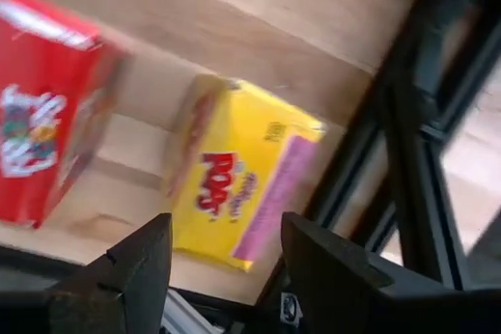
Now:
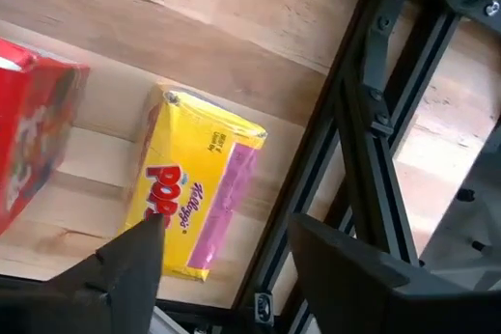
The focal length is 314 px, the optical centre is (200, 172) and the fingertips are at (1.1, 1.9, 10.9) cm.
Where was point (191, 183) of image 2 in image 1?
[246, 172]
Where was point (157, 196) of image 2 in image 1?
[210, 183]
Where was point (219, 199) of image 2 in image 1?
[271, 190]
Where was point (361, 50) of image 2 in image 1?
[414, 51]
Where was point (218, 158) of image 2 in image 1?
[275, 149]
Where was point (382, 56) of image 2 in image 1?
[436, 57]
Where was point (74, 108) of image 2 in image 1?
[118, 94]
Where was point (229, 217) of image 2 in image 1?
[277, 210]
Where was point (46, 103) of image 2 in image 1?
[102, 85]
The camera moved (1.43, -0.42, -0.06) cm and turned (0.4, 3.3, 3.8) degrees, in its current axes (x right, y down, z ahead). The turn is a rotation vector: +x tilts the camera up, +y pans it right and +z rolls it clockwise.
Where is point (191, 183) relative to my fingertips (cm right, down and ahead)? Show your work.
Same point in image 1: (246, 172)
Lens distortion: small
With the camera's turn undone = (246, 172) rotated by (-0.4, -3.3, -3.8) degrees = (228, 172)
Disparity in x = 228 − 191 = 37 px
Pixels from centre = 228 − 200 = 28 px
Depth = (focal length × move right − pixels from centre × move ahead) ÷ disparity = (314 × 1.43 − 28 × (-0.06)) ÷ 37 = (449.02 − (-1.68)) ÷ 37 = 450.7 ÷ 37 = 12.2 cm
Right of the camera = (x − centre x) × depth ÷ focal length = (191 − 200) × 12.2 ÷ 314 = -0.3 cm
Down from the camera = (y − centre y) × depth ÷ focal length = (183 − 172) × 12.2 ÷ 314 = 0.4 cm
Offset = (right, down, depth) − fingertips = (-0.3, 0.4, 12.2) − (1.1, 1.9, 10.9) = (-1.4, -1.5, 1.3) cm
Between the fingers? no
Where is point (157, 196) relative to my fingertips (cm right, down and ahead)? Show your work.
Same point in image 1: (210, 183)
Lens distortion: small
With the camera's turn undone = (210, 183) rotated by (-0.4, -3.3, -3.8) degrees = (193, 185)
Disparity in x = 193 − 157 = 36 px
Pixels from centre = 193 − 200 = -7 px
Depth = (focal length × move right − pixels from centre × move ahead) ÷ disparity = (314 × 1.43 − (-7) × (-0.06)) ÷ 36 = (449.02 − 0.42) ÷ 36 = 448.6 ÷ 36 = 12.5 cm
Right of the camera = (x − centre x) × depth ÷ focal length = (157 − 200) × 12.5 ÷ 314 = -1.7 cm
Down from the camera = (y − centre y) × depth ÷ focal length = (196 − 172) × 12.5 ÷ 314 = 1.0 cm
Offset = (right, down, depth) − fingertips = (-1.7, 1.0, 12.5) − (1.1, 1.9, 10.9) = (-2.8, -0.9, 1.6) cm
Between the fingers? no
